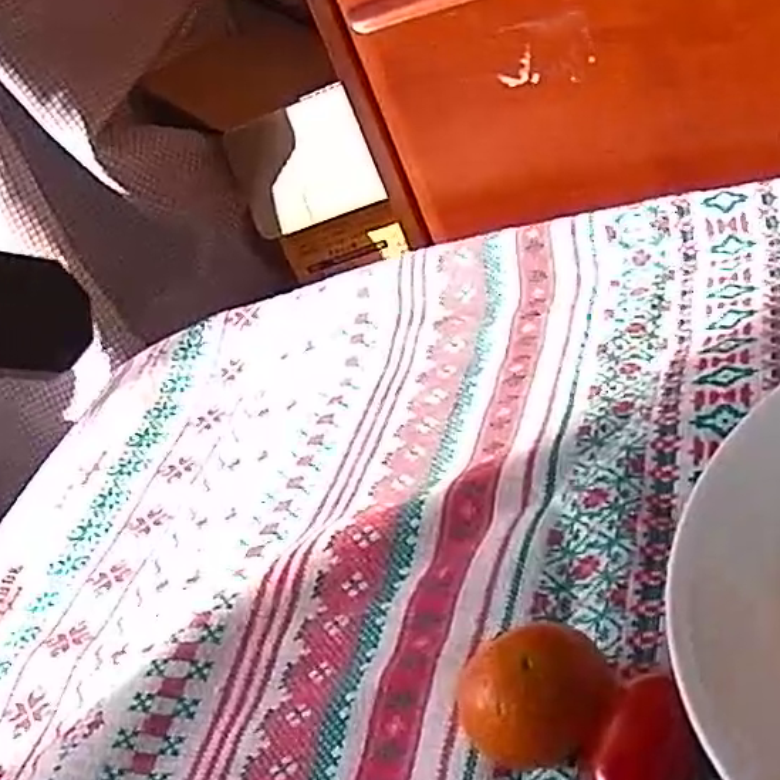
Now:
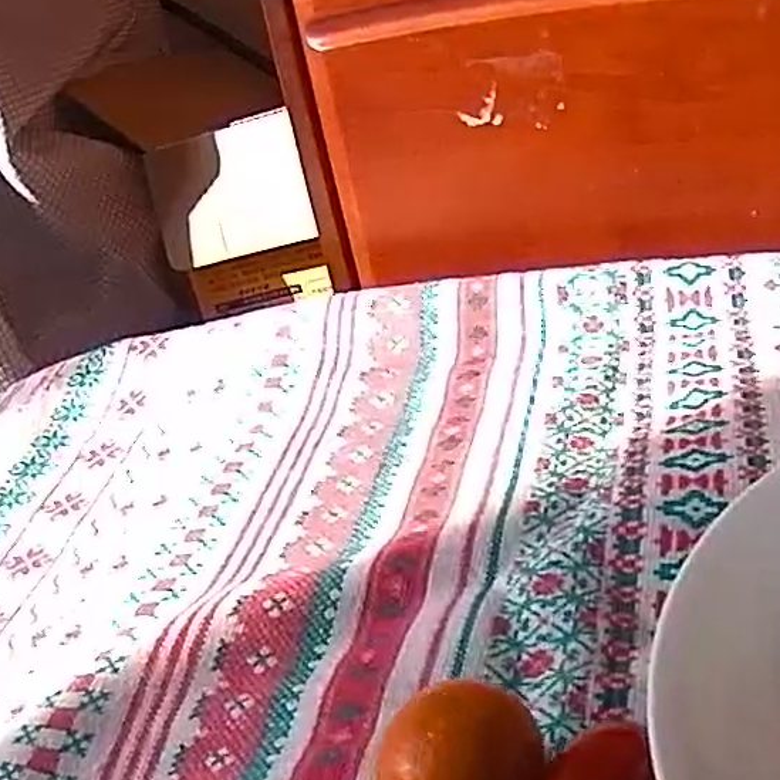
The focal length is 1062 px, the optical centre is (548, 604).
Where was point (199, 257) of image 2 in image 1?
[286, 225]
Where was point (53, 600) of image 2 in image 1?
[173, 552]
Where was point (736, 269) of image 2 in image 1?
[768, 194]
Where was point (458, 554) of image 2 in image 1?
[520, 479]
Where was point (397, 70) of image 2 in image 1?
[438, 43]
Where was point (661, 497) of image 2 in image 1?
[694, 413]
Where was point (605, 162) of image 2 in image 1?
[639, 106]
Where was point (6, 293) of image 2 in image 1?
[108, 279]
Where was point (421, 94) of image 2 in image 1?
[463, 62]
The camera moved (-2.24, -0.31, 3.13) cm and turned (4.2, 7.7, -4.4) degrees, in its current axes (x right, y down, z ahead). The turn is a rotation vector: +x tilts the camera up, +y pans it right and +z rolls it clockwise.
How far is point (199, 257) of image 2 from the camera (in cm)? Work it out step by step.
In image 1: (286, 225)
Lens distortion: too large to triangulate
Estimated depth ≈ 50.9 cm
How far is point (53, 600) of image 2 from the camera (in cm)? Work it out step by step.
In image 1: (173, 552)
Lens distortion: too large to triangulate
Estimated depth ≈ 27.0 cm
